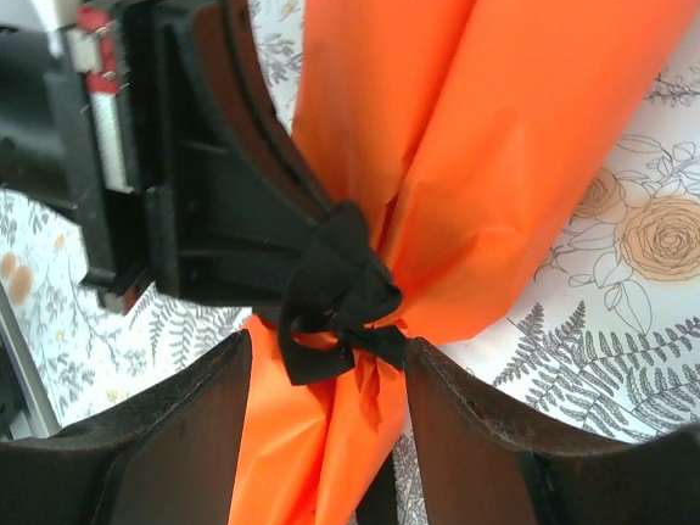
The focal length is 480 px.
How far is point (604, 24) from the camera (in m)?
0.165
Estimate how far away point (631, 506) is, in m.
0.043
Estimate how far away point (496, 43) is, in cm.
17.7
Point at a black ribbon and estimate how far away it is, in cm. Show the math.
Position in the image: (336, 299)
Edge pixels: (283, 301), (392, 280)
Span in pixels = sqrt((392 - 283)^2 + (301 - 280)^2) = 111 px
Actual span: about 4.2 cm
Depth = focal length * actual span / span in pixels = 480 * 4.2 / 111 = 18.2 cm
